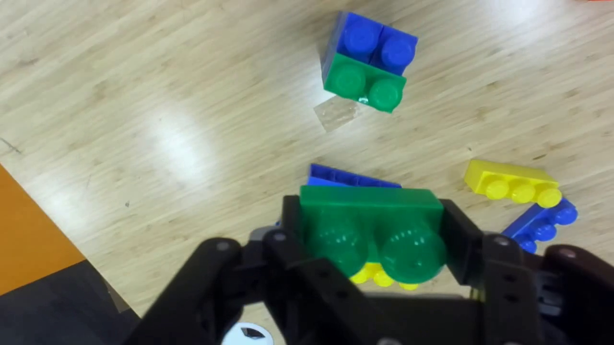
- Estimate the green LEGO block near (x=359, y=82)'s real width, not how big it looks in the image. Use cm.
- My estimate is 3.0cm.
